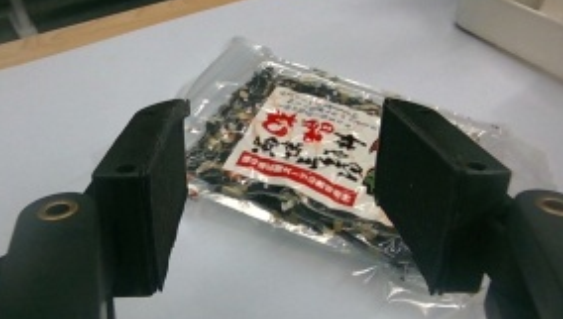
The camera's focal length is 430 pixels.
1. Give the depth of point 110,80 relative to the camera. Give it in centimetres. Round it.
Approx. 35 cm.
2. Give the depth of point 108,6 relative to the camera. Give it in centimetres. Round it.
Approx. 176 cm.
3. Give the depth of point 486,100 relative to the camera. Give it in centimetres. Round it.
Approx. 38 cm.
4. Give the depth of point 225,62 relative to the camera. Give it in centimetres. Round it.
Approx. 36 cm.
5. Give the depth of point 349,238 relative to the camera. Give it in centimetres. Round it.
Approx. 24 cm.
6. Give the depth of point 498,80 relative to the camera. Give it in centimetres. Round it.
Approx. 40 cm.
